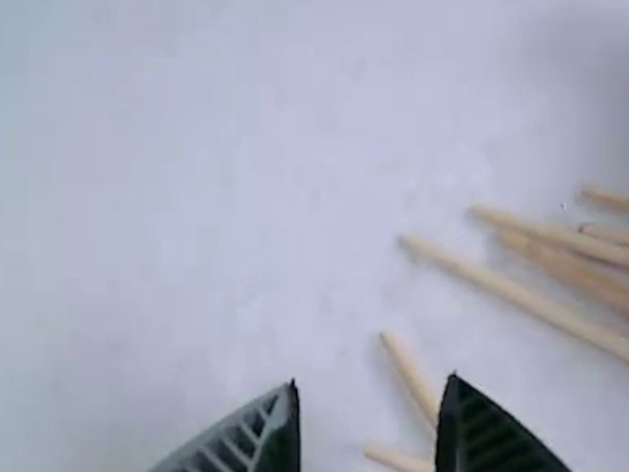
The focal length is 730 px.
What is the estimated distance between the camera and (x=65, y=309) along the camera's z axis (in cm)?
21.6

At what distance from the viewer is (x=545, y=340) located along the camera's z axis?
0.180 metres

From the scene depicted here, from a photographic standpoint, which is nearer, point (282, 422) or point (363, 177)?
point (282, 422)

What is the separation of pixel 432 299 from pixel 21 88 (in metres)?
0.168

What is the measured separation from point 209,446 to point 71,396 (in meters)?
0.100

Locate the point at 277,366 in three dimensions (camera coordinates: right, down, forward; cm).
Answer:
(-1.0, 3.4, 19.2)

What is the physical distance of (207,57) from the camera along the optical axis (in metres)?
0.251

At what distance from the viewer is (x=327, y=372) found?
0.616 ft

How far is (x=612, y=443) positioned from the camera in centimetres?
16.6

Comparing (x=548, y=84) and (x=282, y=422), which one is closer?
(x=282, y=422)

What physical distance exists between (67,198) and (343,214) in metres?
0.091

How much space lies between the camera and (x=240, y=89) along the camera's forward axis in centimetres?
24.1

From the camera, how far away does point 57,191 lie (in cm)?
23.8

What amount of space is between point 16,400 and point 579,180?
0.166 meters

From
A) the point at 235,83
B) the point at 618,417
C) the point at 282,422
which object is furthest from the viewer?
the point at 235,83

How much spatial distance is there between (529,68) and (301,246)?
8.7 cm

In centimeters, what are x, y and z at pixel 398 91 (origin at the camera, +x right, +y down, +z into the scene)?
(2.6, -4.4, 22.7)

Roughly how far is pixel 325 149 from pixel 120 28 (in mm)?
99

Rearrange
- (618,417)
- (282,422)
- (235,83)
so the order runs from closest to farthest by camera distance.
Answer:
(282,422), (618,417), (235,83)

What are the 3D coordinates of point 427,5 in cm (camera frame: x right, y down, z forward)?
(3.7, -7.5, 24.1)

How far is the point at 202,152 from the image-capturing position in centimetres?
23.2

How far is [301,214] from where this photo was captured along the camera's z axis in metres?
0.213
